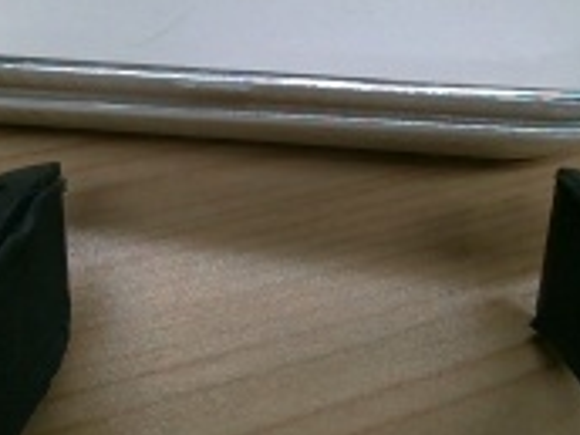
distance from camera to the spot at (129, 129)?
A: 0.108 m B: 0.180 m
A
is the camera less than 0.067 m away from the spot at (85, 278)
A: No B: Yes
A
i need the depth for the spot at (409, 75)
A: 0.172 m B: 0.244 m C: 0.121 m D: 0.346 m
C
